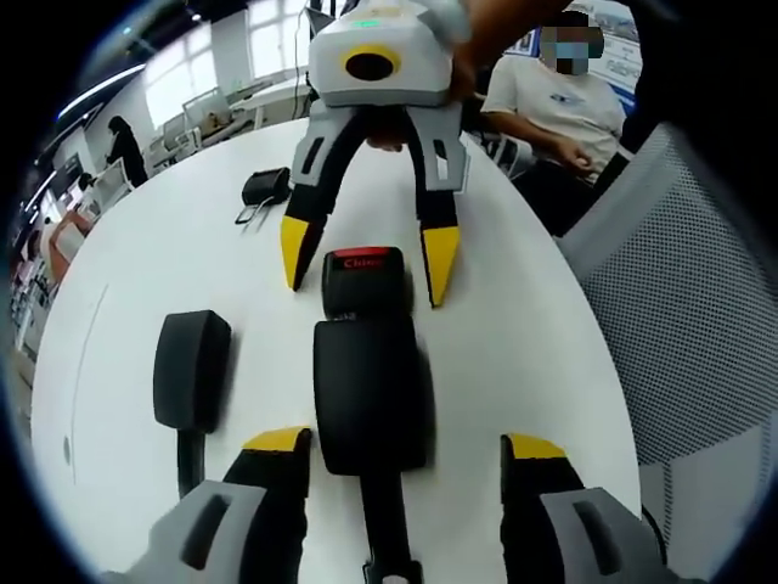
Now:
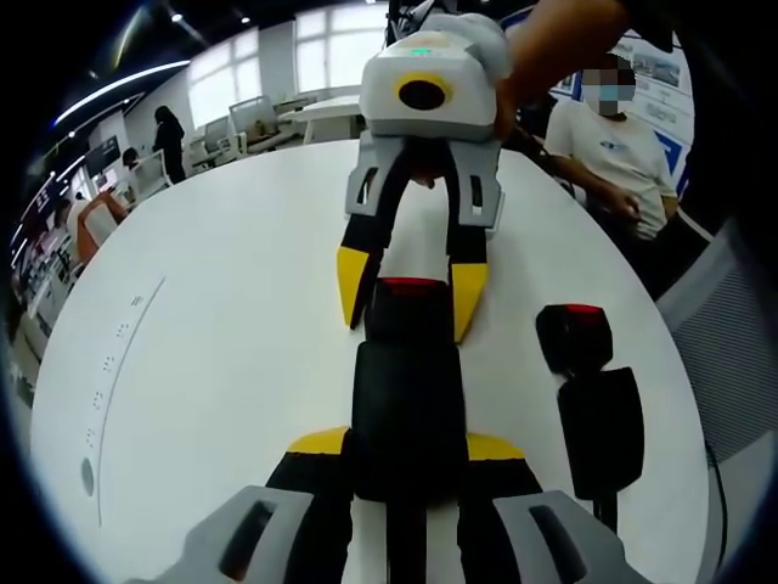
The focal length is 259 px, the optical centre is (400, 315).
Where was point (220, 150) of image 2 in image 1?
[179, 146]
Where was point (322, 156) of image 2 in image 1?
[235, 147]
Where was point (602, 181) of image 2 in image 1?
[550, 134]
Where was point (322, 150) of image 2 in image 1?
[239, 141]
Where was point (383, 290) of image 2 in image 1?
moved
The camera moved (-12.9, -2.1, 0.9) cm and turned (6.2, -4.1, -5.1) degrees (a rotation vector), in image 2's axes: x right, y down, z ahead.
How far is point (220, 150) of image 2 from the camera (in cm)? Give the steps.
Same point in image 1: (179, 146)
Lens distortion: too large to triangulate
Depth by eye: about 192.2 cm
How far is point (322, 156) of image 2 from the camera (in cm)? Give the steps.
Same point in image 1: (235, 147)
Lens distortion: too large to triangulate
Depth by eye: about 41.3 cm
